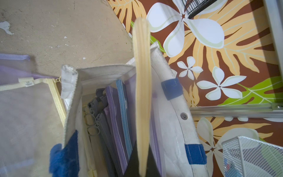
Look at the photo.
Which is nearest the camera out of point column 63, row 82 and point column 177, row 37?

point column 63, row 82

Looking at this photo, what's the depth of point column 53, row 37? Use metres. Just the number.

0.28

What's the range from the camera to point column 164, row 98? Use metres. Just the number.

0.22

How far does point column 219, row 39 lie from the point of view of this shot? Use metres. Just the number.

0.30

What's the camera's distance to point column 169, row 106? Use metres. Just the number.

0.22

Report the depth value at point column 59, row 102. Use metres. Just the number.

0.26

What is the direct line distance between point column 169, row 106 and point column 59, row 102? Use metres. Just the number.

0.28

